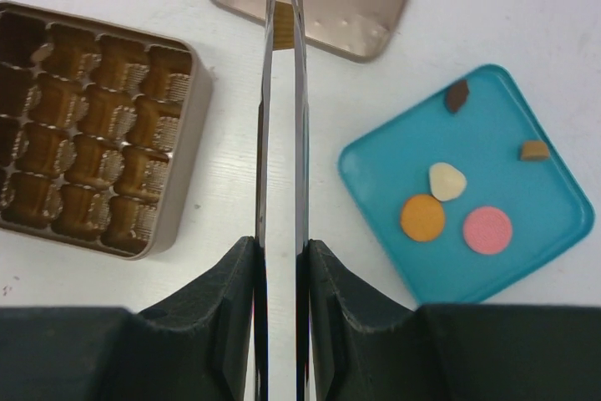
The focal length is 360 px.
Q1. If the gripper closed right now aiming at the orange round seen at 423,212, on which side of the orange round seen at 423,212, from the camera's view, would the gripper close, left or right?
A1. Left

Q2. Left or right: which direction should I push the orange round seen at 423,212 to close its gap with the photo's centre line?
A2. Left

